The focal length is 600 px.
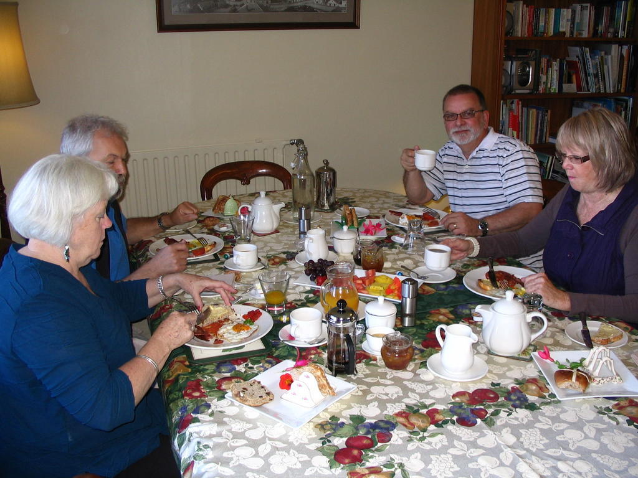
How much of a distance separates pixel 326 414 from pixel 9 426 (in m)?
0.74

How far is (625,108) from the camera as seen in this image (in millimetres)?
4555

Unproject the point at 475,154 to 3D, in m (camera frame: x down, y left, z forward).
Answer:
(-0.40, -0.73, 2.79)

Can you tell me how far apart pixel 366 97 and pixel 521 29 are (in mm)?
1184

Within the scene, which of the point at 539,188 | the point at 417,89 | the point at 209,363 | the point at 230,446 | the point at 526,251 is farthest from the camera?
the point at 417,89

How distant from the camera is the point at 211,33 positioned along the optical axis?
3.69 meters

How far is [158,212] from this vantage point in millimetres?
3799

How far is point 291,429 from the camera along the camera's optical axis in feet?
4.00

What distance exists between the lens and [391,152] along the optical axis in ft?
14.5

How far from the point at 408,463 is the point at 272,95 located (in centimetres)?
318

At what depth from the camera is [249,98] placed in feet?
12.8

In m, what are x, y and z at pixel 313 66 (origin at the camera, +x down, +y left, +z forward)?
(-1.15, 0.04, 4.00)

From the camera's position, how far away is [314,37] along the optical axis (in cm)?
395

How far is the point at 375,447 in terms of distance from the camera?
1.16 metres

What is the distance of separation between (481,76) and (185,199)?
228 centimetres

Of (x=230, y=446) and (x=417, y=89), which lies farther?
(x=417, y=89)

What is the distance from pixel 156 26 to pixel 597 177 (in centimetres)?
271

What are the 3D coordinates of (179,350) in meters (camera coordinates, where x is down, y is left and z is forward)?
(0.29, 0.36, 1.55)

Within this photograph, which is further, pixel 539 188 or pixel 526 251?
pixel 539 188

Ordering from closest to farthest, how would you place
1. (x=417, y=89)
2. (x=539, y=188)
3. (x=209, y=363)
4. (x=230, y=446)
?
(x=230, y=446), (x=209, y=363), (x=539, y=188), (x=417, y=89)

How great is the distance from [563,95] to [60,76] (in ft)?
11.1

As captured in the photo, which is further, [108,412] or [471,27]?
[471,27]

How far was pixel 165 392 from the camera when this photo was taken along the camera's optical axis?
1404 millimetres
